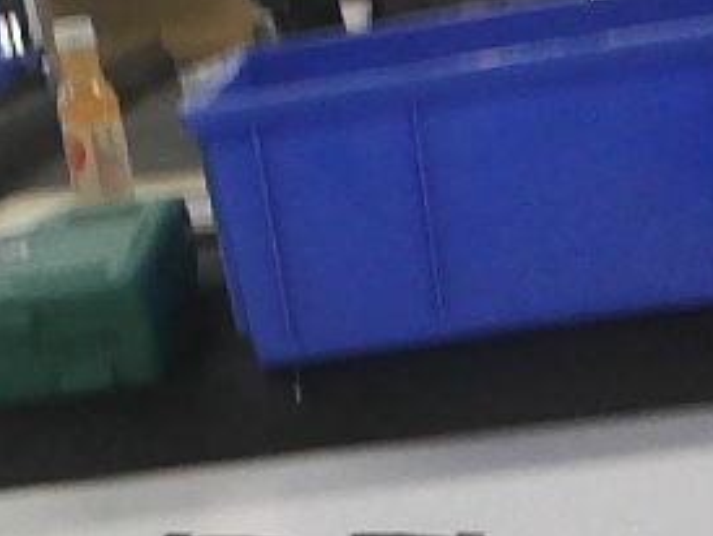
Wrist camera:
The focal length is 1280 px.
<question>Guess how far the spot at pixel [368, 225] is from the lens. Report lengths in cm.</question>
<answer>80.9</answer>
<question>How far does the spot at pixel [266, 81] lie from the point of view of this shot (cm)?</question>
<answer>109.8</answer>
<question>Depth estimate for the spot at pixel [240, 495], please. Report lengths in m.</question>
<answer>0.755</answer>
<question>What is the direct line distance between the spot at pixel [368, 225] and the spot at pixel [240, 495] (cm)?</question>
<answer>18.7</answer>
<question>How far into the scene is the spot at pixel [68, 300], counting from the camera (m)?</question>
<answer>0.825</answer>
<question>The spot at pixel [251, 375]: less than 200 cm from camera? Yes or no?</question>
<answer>Yes</answer>
